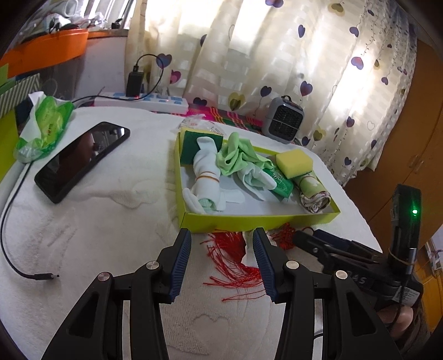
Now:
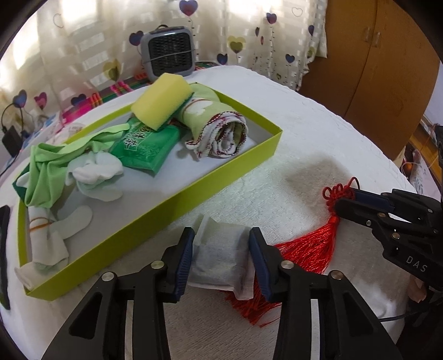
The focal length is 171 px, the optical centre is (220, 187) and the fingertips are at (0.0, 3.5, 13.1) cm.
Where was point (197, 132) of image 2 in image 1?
[310, 194]
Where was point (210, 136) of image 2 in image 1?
[316, 199]
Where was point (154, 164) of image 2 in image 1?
[288, 196]
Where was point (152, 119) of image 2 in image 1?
[290, 172]
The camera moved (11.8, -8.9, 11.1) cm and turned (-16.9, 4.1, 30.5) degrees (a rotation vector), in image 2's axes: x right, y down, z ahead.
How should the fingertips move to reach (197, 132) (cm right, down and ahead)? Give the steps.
In image 1: (310, 194)
Lens distortion: too large to triangulate
Estimated depth ≈ 13.6 cm
Right of the camera ≈ -2.0 cm
Down from the camera ≈ -4.6 cm
Offset = (right, down, depth) - fingertips = (-2.0, -4.6, 13.6) - (0.0, 3.5, 13.1) = (-2.0, -8.1, 0.5) cm
Between the fingers? no
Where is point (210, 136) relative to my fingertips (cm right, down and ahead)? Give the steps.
In image 1: (316, 199)
Lens distortion: too large to triangulate
Estimated depth ≈ 13.1 cm
Right of the camera ≈ -0.8 cm
Down from the camera ≈ -4.1 cm
Offset = (right, down, depth) - fingertips = (-0.8, -4.1, 13.1) - (0.0, 3.5, 13.1) = (-0.8, -7.6, 0.0) cm
Between the fingers? no
